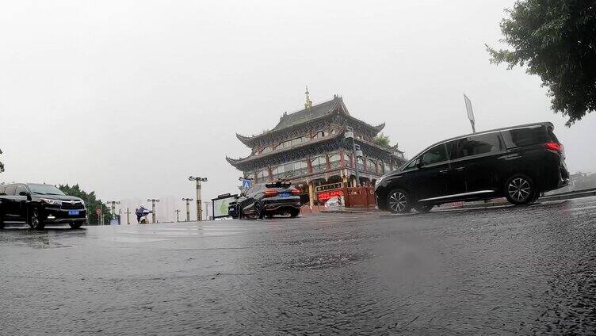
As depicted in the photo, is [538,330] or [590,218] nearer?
[538,330]

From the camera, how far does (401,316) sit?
4.80 ft

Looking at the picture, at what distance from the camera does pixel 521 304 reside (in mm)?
1463

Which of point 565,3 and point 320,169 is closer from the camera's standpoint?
point 565,3

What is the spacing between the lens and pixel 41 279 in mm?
2951

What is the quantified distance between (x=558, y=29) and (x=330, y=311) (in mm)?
11600

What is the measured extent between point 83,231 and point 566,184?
12.0 metres

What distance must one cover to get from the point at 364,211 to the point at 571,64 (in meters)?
12.2

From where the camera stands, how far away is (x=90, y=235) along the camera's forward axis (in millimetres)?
7824

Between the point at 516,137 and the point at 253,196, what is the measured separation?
10327 millimetres

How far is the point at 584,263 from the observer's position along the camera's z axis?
2.10 m

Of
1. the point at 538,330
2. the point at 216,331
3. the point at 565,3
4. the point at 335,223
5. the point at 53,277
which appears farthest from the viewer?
the point at 565,3

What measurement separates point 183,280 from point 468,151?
7593mm

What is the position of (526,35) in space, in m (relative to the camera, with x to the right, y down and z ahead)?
(7.34, -4.26, 11.41)

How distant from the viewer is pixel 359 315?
4.98 ft

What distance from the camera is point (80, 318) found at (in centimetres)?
180

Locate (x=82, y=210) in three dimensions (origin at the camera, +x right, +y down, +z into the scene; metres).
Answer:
(-7.11, 1.40, 11.70)

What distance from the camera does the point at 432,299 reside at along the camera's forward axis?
1.66 m

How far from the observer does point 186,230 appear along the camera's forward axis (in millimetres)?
8500

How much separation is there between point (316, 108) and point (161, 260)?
45.8 m

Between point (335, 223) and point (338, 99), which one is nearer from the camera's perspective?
point (335, 223)

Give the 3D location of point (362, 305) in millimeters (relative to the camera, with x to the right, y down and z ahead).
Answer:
(302, 642, 1660)

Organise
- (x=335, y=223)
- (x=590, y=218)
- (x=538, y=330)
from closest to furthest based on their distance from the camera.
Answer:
(x=538, y=330)
(x=590, y=218)
(x=335, y=223)
